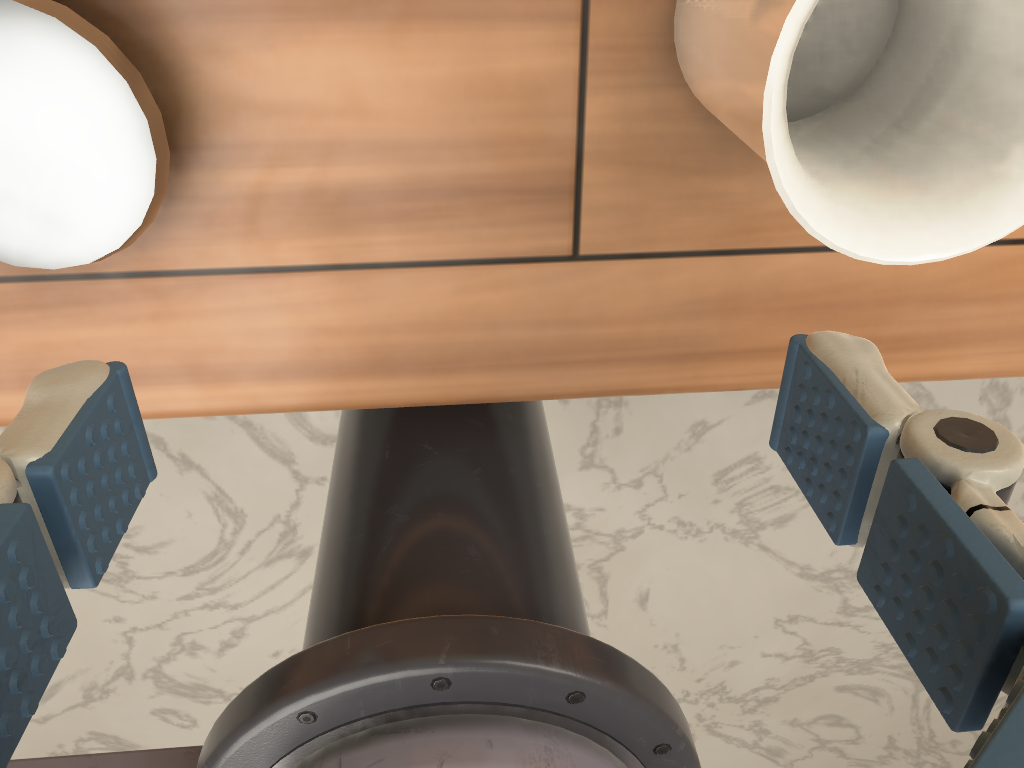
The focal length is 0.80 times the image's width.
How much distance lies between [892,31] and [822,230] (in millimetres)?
105

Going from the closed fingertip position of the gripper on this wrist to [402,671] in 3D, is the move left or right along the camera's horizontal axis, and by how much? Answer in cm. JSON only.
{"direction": "left", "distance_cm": 2.3}

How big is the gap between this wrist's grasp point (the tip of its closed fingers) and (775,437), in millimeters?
54

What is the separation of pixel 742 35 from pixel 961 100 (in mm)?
65

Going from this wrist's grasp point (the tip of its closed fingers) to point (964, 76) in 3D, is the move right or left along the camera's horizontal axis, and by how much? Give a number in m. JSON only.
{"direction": "right", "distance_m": 0.121}

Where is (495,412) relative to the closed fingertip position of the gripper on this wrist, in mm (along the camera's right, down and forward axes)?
(0, 11, 252)

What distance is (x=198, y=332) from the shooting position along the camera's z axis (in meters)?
0.280

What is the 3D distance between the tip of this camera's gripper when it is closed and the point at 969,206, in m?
0.127

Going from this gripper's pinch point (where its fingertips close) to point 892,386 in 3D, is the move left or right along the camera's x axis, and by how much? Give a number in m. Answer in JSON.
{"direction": "right", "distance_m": 0.064}

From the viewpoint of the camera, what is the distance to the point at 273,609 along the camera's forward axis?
1.459 metres

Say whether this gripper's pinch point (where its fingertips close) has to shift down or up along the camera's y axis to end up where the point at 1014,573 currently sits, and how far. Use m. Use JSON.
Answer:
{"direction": "down", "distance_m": 0.018}

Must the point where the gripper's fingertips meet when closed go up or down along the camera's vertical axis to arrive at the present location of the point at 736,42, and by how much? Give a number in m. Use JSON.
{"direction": "up", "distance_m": 0.081}

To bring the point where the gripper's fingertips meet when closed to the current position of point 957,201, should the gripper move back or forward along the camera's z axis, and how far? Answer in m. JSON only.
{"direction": "forward", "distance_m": 0.048}

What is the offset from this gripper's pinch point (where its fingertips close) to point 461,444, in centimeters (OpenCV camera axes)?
(-1.5, 2.4, 22.1)

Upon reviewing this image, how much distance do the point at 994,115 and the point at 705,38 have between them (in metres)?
0.071

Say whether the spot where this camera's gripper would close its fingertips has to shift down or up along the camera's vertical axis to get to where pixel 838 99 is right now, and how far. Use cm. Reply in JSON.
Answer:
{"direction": "up", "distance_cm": 9.0}

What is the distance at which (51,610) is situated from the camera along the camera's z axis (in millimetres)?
105

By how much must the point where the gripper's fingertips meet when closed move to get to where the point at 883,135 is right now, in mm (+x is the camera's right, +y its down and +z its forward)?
(108, -70, 85)

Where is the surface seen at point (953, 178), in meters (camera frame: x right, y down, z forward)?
(0.104, -0.048, 0.195)

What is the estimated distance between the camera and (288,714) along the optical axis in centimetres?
23.4
